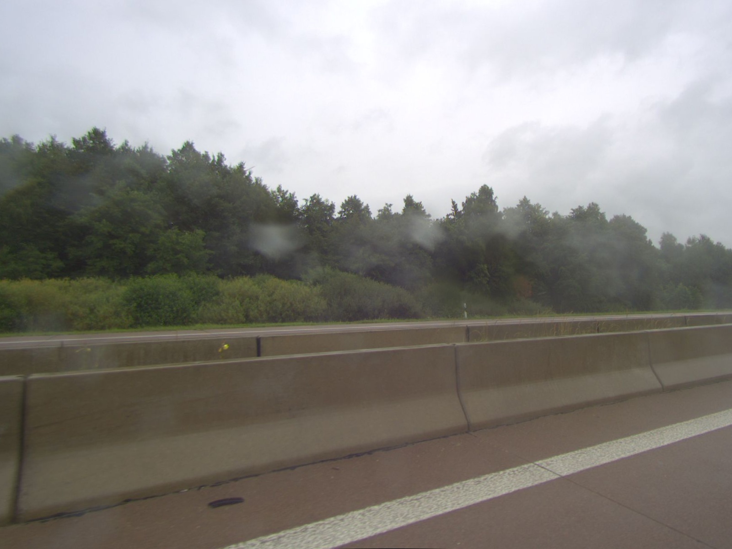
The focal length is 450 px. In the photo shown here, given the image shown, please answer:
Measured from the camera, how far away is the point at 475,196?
7045 cm

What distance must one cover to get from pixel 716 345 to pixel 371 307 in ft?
72.2

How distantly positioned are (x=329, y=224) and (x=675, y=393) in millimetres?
43982

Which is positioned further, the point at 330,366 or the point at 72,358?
the point at 72,358

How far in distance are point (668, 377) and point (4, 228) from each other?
42786mm

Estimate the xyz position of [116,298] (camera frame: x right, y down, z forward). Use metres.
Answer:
(-12.26, 1.17, 23.08)

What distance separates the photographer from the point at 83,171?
39201 millimetres

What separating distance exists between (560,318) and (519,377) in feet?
14.0

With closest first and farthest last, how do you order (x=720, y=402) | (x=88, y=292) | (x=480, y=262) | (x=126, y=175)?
1. (x=720, y=402)
2. (x=88, y=292)
3. (x=126, y=175)
4. (x=480, y=262)

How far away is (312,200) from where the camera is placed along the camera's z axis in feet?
186

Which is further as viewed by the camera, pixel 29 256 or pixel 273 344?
pixel 29 256

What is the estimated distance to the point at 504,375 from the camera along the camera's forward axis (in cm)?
490

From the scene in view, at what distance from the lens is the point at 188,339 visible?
18.1ft

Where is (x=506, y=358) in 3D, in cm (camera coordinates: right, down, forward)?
(158, 92, 497)

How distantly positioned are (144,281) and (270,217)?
88.1 ft

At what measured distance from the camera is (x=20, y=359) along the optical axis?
4.80 meters

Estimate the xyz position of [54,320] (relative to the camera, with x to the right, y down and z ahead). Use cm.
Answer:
(-1463, 207, 2222)

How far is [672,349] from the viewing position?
6560mm

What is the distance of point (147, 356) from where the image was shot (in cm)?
532

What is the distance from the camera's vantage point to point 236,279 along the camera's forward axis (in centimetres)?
2842

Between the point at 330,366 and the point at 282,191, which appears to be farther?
the point at 282,191

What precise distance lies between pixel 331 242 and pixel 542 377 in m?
43.0

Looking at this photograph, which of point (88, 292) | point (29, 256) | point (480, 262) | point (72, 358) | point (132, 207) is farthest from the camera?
point (480, 262)
